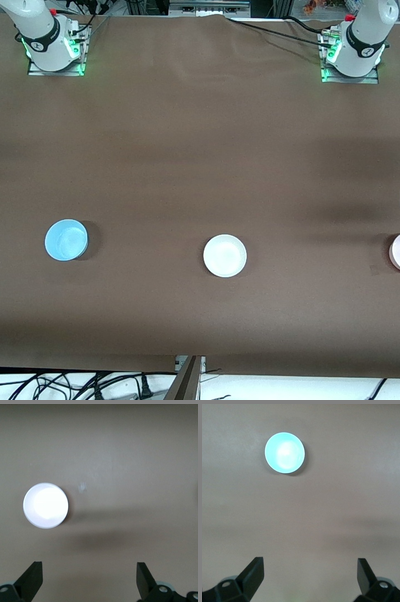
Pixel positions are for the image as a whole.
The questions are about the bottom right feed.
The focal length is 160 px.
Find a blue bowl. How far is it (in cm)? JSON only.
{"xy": [285, 452], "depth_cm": 51.8}
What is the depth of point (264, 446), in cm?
51.8
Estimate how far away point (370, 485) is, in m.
0.559
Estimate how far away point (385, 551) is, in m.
0.603
